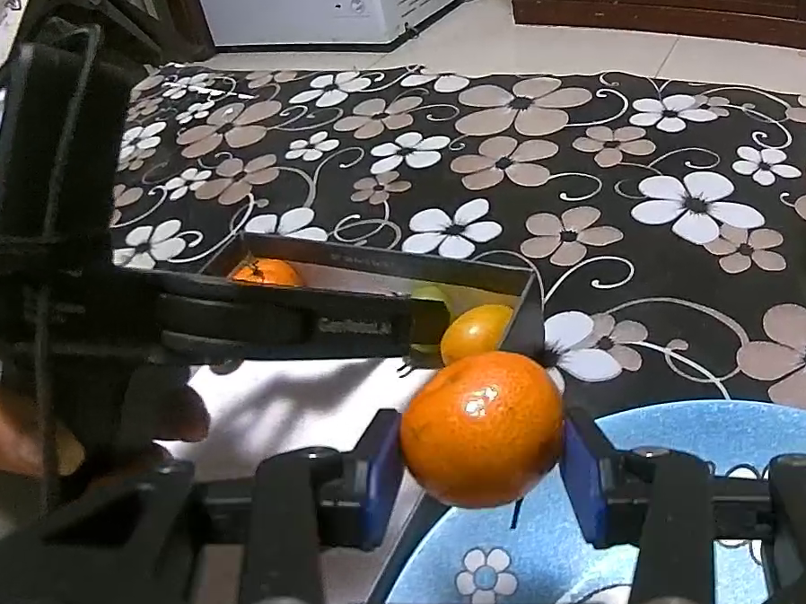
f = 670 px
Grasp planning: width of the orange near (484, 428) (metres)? 0.034 metres
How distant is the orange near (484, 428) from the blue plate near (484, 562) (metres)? 0.113 metres
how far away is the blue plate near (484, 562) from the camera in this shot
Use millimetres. 212 millimetres
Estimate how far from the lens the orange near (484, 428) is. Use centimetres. 12.5 centimetres
